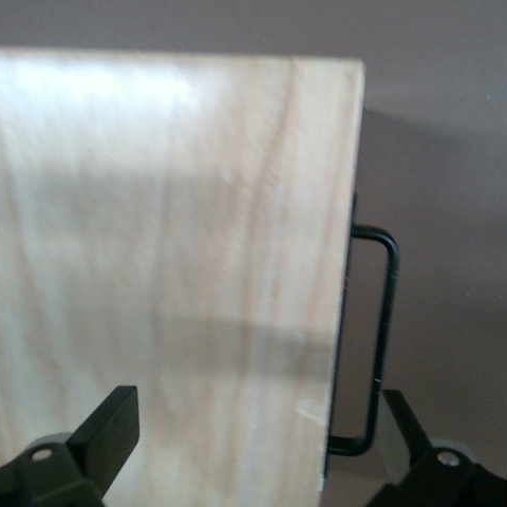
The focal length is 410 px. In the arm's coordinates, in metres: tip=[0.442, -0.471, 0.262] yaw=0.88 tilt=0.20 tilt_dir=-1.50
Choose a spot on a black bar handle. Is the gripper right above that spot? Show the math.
Black bar handle: at (382, 338)
Spot straight below the gripper: (282, 346)
Offset right in the image ≈ 0.059 m
Offset up in the image ≈ -0.015 m
Image right, in the arm's axes = (cos(yaw), sin(yaw)) = (cos(0.88), sin(0.88)) = (0.637, 0.771)
Image up, in the arm's axes = (-sin(yaw), cos(yaw)) = (-0.771, 0.637)
Move = offset right × image right + offset up × image up = 0.059 × (0.637, 0.771) + (-0.015) × (-0.771, 0.637) = (0.049, 0.036) m
Target = tip + move = (0.442, -0.471) + (0.049, 0.036) = (0.491, -0.435) m
Distance to move = √(0.049² + 0.036²) = 0.061 m
Lined up (within 0.02 m)? 0.061 ≥ 0.02, so no
